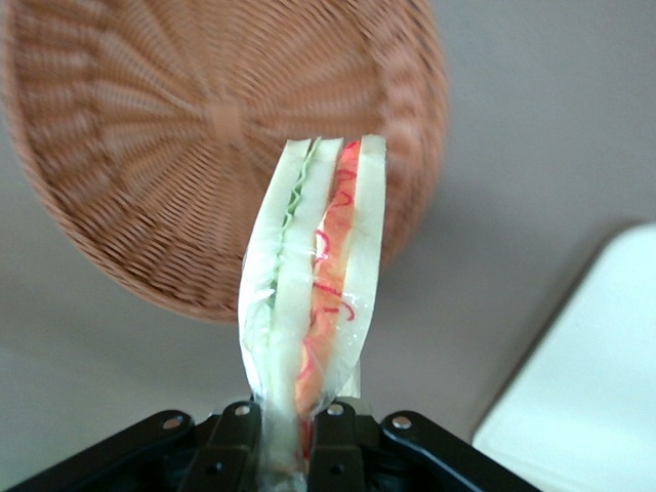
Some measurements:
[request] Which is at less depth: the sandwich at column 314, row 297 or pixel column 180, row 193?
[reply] Looks like the sandwich at column 314, row 297.
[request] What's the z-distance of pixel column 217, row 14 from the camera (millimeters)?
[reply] That's 269 millimeters.
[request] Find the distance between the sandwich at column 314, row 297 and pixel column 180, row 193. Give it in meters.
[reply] About 0.227 meters apart.
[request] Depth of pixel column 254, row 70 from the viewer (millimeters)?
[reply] Roughly 278 millimeters from the viewpoint.
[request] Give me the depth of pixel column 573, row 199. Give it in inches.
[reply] It's 11.6 inches away.
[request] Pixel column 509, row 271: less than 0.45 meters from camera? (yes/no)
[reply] Yes
